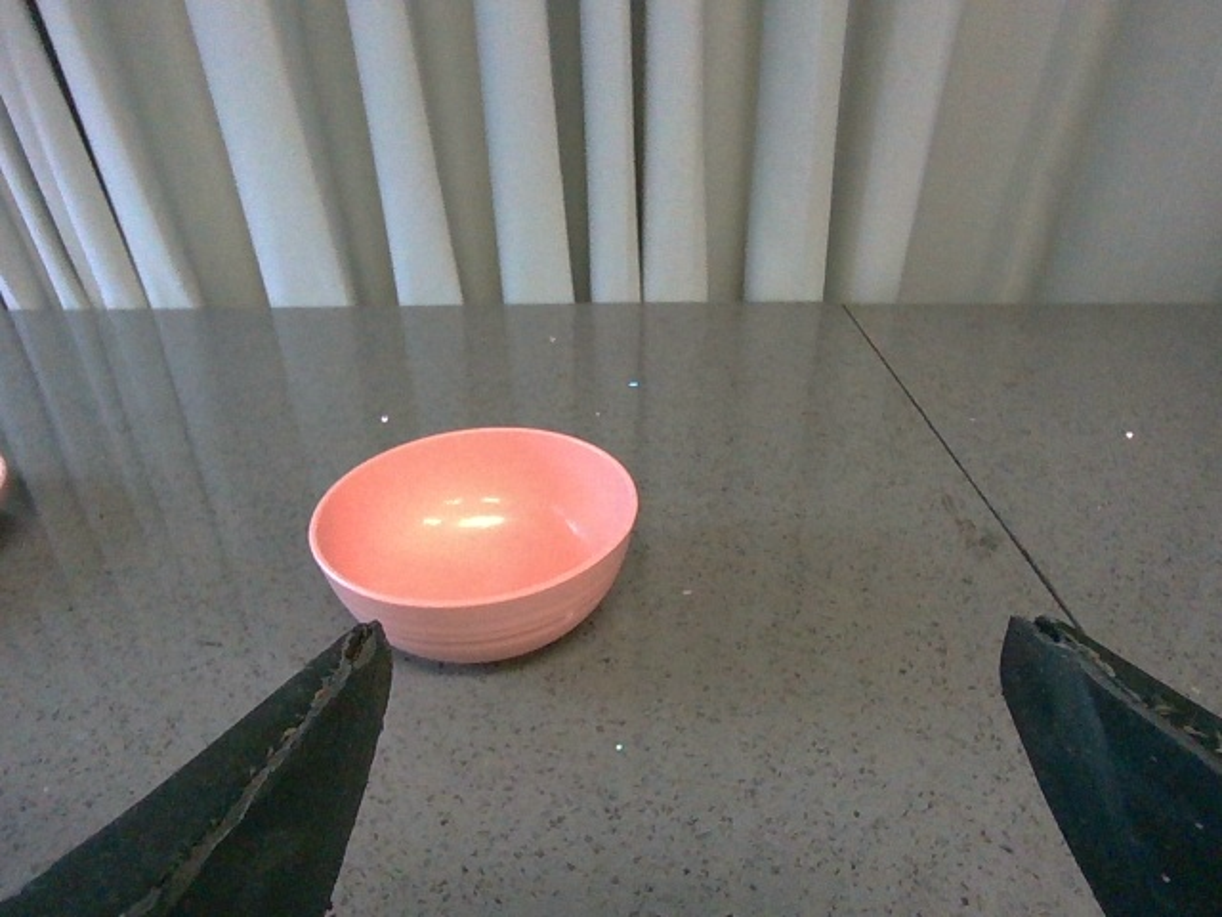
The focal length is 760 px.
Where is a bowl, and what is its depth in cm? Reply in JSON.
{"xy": [478, 539], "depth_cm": 37.8}
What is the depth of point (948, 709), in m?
0.291
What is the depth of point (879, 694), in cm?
29.8
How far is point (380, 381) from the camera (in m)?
0.576
